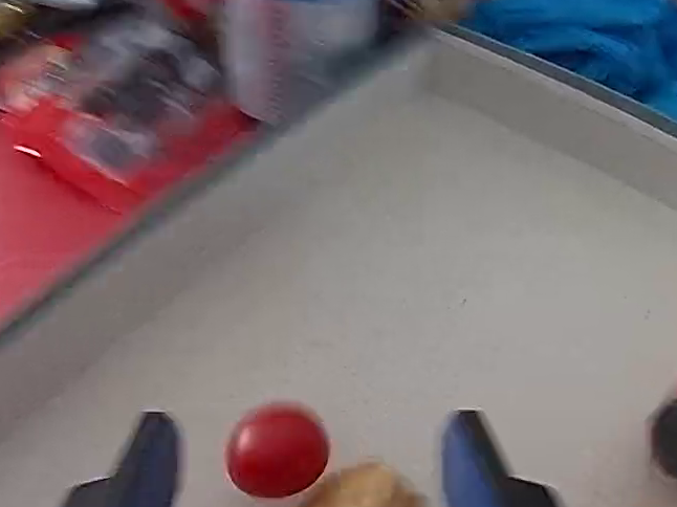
**Question:** Stitching this image onto the left end of a panorama, would the white tray located at column 533, row 249 sit nearer the stitch line than the far edge?
**Answer:** Yes

**Question:** If this photo were printed on thin paper and viewed from the back against a light, which side would the white tray located at column 533, row 249 be on, right or left?
**Answer:** Left

